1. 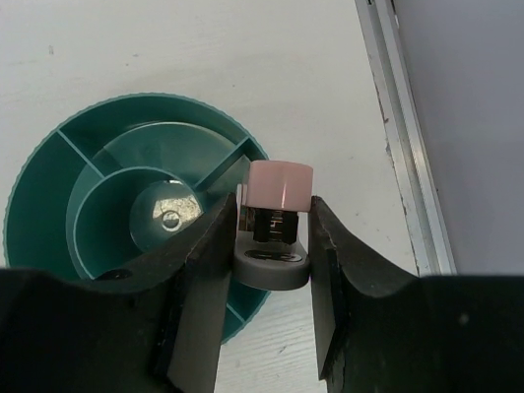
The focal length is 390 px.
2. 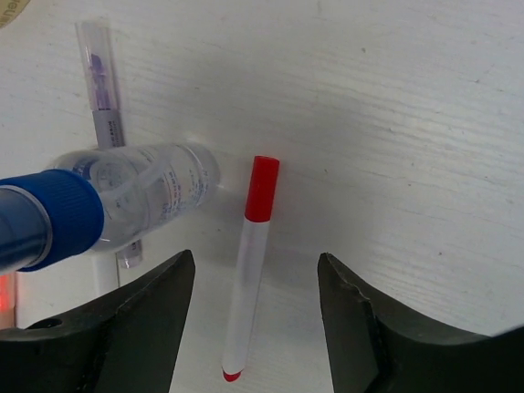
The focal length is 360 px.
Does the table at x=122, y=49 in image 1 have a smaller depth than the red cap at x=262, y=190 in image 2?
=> no
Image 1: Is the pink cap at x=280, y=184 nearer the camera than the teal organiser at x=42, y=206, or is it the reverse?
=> the pink cap
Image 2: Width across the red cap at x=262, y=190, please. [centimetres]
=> approx. 1.2 centimetres
